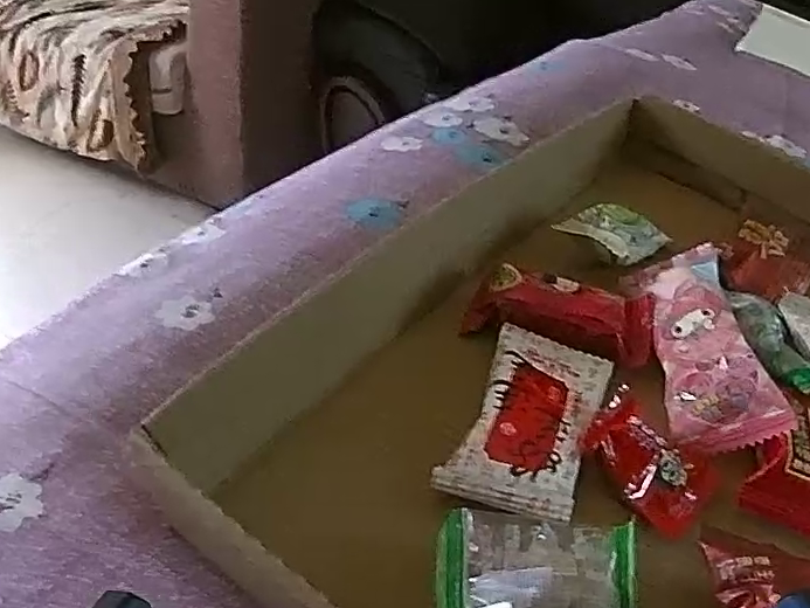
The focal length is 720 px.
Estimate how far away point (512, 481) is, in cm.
19.4
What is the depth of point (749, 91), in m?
0.46
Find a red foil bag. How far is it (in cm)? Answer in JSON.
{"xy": [597, 322], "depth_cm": 23.5}
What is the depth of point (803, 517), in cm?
19.5
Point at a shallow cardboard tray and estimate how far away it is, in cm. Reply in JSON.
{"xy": [292, 458], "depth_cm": 20.2}
